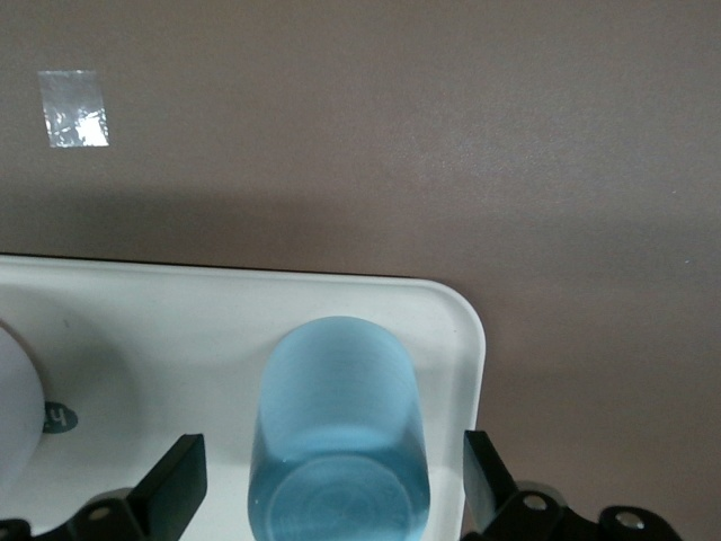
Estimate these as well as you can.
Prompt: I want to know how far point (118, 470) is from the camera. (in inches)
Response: ~8.2 inches

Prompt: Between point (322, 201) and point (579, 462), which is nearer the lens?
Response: point (322, 201)

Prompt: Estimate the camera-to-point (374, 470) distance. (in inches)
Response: ~4.9 inches

